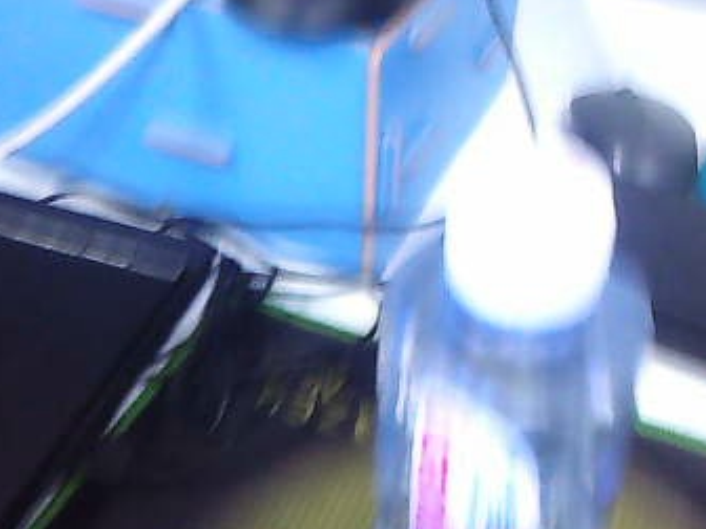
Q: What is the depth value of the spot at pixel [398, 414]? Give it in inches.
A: Depth: 7.9 inches.
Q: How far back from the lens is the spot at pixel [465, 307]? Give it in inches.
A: 7.4 inches from the camera.
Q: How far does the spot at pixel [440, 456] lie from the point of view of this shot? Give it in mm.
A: Depth: 193 millimeters.
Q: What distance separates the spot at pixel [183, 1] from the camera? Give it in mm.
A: About 383 millimeters.
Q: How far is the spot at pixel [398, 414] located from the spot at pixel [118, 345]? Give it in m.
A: Just about 0.185 meters.
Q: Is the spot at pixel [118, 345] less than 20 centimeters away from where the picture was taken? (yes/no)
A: No
